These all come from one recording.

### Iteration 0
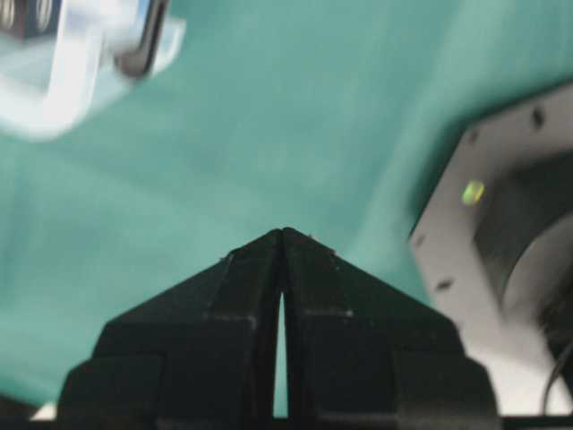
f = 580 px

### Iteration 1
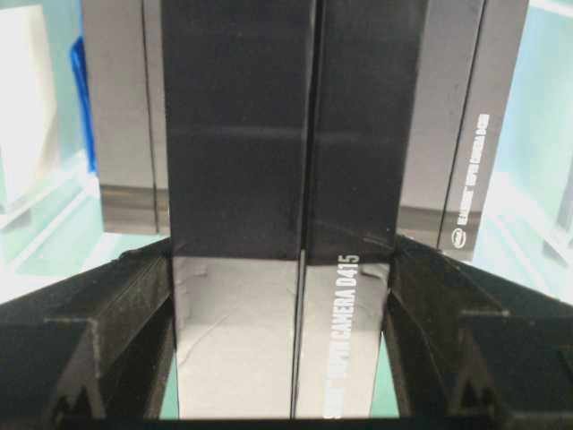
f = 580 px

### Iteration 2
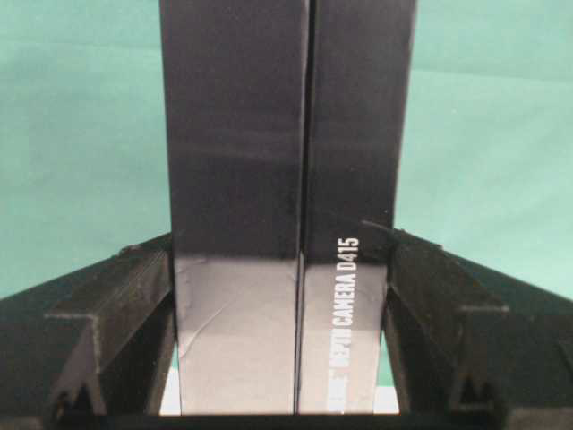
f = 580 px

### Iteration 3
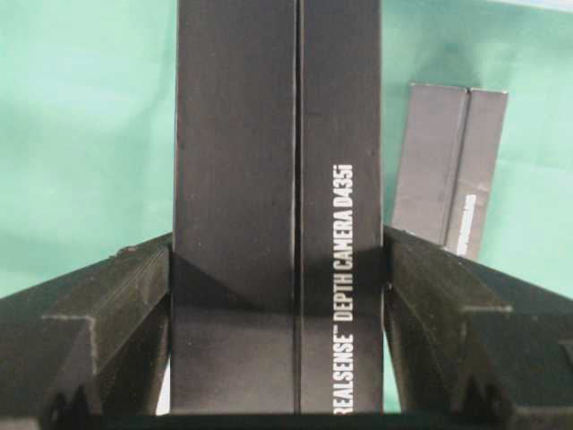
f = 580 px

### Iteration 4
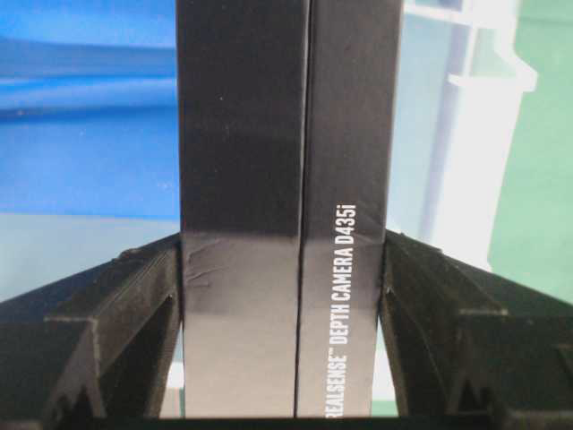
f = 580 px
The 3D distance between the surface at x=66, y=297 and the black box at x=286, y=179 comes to 2 inches.
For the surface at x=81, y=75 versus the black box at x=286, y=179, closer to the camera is the black box at x=286, y=179.
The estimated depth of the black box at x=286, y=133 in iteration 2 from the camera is 5 inches.
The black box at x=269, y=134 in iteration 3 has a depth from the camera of 6 inches.
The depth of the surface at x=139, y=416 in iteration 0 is 3 inches.
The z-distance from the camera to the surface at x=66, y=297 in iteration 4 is 4 inches.
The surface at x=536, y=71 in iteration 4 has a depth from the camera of 14 inches.
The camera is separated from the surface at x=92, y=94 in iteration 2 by 14 inches.
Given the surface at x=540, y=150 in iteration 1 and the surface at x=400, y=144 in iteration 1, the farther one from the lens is the surface at x=540, y=150 in iteration 1.
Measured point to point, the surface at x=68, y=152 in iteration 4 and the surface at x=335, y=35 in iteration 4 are 9 inches apart.
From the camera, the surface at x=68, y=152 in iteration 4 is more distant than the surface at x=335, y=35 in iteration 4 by 8 inches.
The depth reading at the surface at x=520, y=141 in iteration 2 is 15 inches.
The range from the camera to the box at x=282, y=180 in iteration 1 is 5 inches.
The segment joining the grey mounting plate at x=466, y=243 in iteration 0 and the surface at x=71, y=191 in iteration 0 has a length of 12 inches.
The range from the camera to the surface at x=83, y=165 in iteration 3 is 19 inches.
